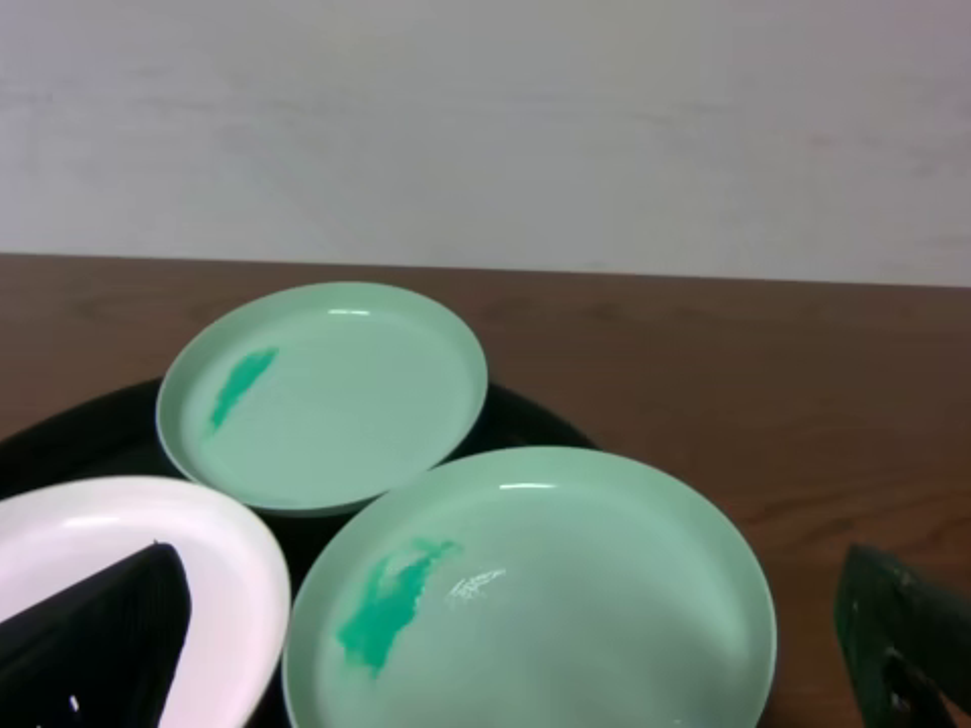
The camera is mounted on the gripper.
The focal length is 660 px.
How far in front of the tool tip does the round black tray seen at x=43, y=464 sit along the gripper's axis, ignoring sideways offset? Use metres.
0.220 metres in the pointing direction.
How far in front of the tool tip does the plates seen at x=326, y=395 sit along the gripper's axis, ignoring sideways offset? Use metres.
0.274 metres in the pointing direction.
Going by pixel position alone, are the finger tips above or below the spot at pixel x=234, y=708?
The finger tips appear above the spot at pixel x=234, y=708 in the frame.
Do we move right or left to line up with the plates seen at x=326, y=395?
Left, as far as I can tell.
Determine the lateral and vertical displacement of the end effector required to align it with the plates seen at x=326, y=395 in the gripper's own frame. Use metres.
The sideways and vertical offset from the gripper's axis to the plates seen at x=326, y=395 is 0.105 metres to the left and 0.109 metres down.
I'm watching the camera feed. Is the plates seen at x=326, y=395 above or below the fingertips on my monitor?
In the image, the plates seen at x=326, y=395 is above the fingertips.
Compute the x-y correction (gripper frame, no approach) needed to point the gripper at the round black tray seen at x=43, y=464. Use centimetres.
You'd move 24.6 centimetres to the left and 12.3 centimetres down.
